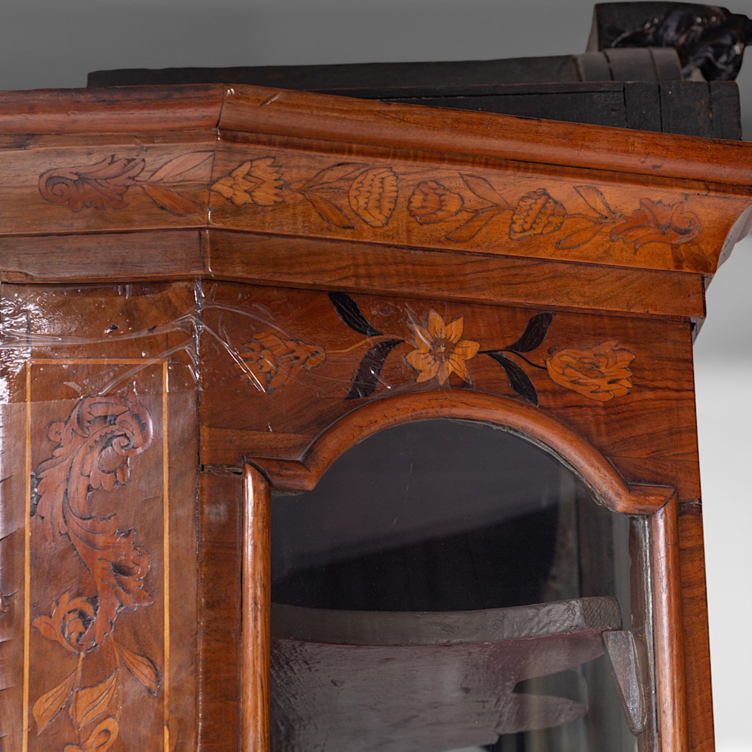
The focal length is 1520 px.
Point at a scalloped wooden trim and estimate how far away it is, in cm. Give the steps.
Position in the image: (469, 411)
Opposite edges: (255, 459), (673, 488)
Span in the image = √((673 − 255)² + (488 − 459)²) = 419 px
Physical span ≈ 28.0 cm
Depth = focal length × physical span / span in the image = 1520 × 28.0 / 419 = 101.6 cm
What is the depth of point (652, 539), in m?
1.038
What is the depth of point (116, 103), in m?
0.901
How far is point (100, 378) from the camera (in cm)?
96.0
